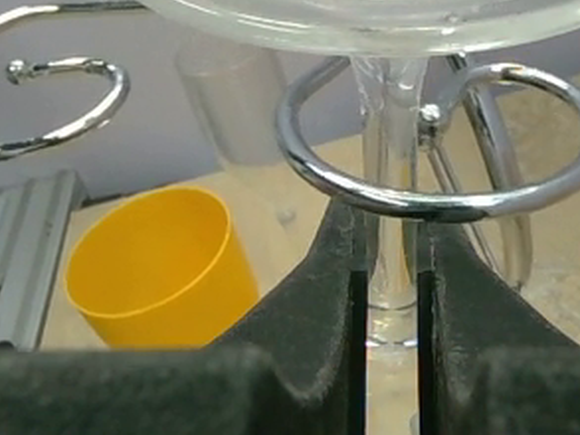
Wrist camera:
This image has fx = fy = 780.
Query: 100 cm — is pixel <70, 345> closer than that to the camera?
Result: Yes.
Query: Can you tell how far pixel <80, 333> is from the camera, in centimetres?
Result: Pixel <80, 333> sits about 60.5 cm away.
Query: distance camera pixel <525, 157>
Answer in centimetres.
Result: Approximately 59.8 cm.
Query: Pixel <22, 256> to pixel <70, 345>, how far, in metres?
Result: They're about 0.122 m apart.
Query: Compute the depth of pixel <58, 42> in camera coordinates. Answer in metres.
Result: 0.668 m.
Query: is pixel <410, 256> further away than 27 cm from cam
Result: No.
